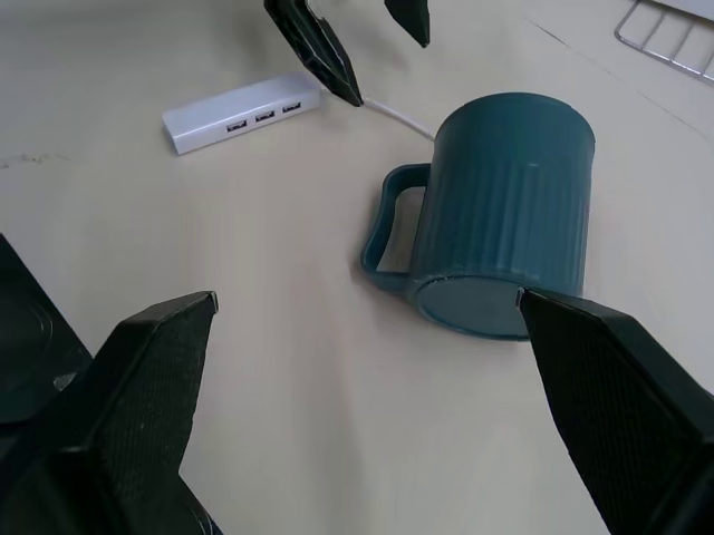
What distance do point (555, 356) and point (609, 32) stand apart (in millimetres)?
404

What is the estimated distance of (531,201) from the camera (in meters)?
0.178

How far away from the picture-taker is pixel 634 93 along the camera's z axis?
0.338m

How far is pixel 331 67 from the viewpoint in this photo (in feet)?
0.781

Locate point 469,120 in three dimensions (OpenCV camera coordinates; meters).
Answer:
(0.055, -0.068, 0.203)

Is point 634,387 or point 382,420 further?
point 382,420

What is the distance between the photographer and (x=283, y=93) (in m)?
0.269

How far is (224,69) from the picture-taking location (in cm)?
29.1

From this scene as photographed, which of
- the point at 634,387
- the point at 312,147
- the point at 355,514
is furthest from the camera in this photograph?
the point at 312,147

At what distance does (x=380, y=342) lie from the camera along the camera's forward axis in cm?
22.2

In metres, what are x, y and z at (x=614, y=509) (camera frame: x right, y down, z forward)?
(0.040, 0.037, 0.066)

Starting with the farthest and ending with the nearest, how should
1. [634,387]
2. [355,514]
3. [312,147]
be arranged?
[312,147] → [355,514] → [634,387]

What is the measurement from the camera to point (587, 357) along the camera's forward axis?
0.074 m

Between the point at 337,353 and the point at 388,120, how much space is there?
16.1cm

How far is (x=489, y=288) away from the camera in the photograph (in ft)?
0.581

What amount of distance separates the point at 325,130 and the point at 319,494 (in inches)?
8.15

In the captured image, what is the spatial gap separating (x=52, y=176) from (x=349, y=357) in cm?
19.3

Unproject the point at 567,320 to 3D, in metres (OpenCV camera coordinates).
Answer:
(0.040, 0.010, 0.081)

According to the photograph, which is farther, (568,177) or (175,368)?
(568,177)

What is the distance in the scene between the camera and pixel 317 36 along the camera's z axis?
23.0cm

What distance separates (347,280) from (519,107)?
11.7 cm

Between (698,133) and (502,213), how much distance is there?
0.828 feet

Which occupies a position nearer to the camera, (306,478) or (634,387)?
(634,387)
